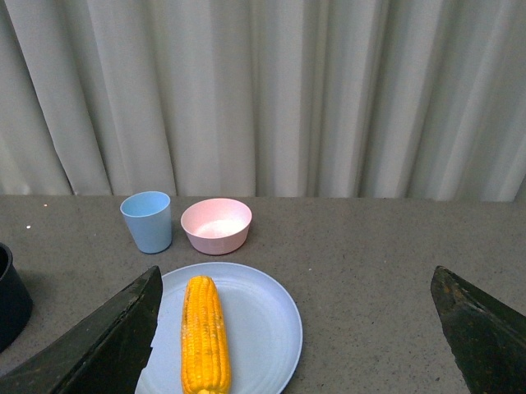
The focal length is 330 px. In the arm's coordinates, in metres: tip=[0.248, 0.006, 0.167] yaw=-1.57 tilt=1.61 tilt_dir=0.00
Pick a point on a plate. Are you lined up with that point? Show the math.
Plate: pixel (263, 329)
Going straight down, the gripper lands: below the image
Offset right in the image ≈ -0.016 m
Offset up in the image ≈ 0.206 m
Image right, in the arm's axes = (cos(yaw), sin(yaw)) = (cos(-1.57), sin(-1.57)) = (0.001, -1.000)
Image up, in the arm's axes = (-sin(yaw), cos(yaw)) = (1.000, 0.001)
Move = offset right × image right + offset up × image up = -0.016 × (0.001, -1.000) + 0.206 × (1.000, 0.001) = (0.206, 0.016) m
Goal = tip + move = (0.248, 0.006) + (0.206, 0.016) = (0.454, 0.022) m
Length of the move = √(0.206² + 0.016²) = 0.207 m
Lined up (within 0.02 m)? 0.207 ≥ 0.02, so no
